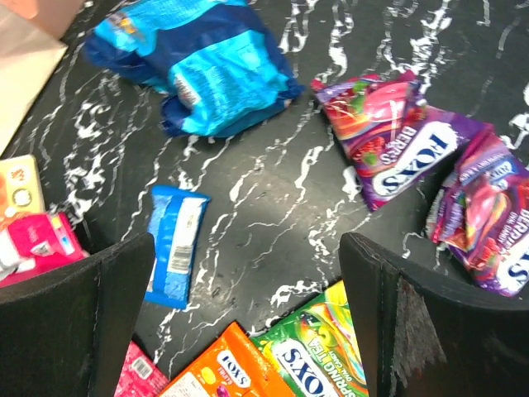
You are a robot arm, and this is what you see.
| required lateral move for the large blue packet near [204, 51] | left |
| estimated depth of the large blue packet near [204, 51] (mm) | 293 |
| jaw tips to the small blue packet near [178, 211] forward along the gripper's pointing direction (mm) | 125 |
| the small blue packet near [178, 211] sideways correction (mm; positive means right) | -79 |
